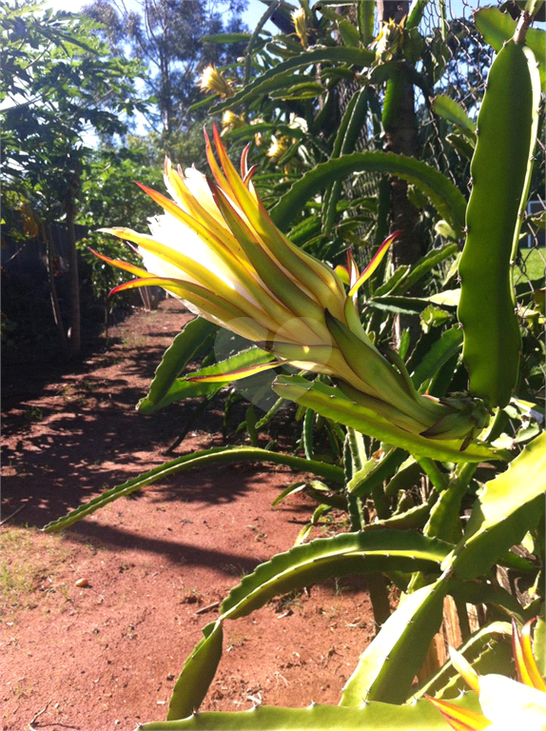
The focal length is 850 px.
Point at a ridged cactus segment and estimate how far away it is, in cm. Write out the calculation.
Position in the image: (189, 464)
Edge pixels: (44, 529), (341, 469)
Apparent span = √((341 - 44)² + (529 - 469)²) = 303 px
Real span ≈ 48.7 cm
Distance = focal length · real span / apparent span = 850 · 48.7 / 303 = 136.6 cm
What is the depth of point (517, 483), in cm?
101.5
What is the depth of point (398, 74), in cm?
165.0
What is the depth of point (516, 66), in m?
0.881
